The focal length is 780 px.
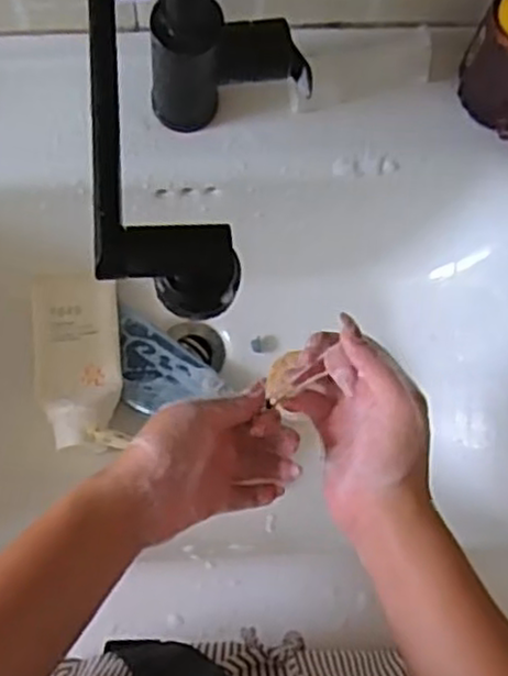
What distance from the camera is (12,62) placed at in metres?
0.618

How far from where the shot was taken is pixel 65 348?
0.680m

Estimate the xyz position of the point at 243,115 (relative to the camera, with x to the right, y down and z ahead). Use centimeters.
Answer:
(-0.8, -17.4, 61.7)

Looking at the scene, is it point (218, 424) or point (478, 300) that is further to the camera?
point (478, 300)

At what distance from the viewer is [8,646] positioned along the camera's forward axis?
365 millimetres

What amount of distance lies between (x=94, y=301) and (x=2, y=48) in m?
0.218

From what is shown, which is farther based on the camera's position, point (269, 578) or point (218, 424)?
point (269, 578)

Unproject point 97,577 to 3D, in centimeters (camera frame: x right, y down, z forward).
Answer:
(-8.2, 12.5, 40.5)

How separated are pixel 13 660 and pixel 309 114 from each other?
1.450 ft

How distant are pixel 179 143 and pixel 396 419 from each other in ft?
0.989

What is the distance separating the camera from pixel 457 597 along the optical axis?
0.402 metres

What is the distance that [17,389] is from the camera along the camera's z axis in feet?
2.148

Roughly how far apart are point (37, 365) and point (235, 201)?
22.0 cm

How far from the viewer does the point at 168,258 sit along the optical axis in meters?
0.406

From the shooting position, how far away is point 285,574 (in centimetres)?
54.2

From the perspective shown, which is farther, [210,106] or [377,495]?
[210,106]

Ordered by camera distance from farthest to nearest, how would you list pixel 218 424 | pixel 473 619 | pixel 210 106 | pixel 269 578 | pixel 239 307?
pixel 239 307 → pixel 210 106 → pixel 269 578 → pixel 218 424 → pixel 473 619

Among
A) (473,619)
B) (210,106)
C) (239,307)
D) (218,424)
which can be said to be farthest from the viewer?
(239,307)

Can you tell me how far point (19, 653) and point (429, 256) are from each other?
1.515ft

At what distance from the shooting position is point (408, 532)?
42.1 cm

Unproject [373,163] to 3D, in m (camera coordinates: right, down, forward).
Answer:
(0.093, -0.137, 0.624)

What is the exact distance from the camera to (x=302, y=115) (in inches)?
24.31

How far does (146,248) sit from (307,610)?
27.8cm
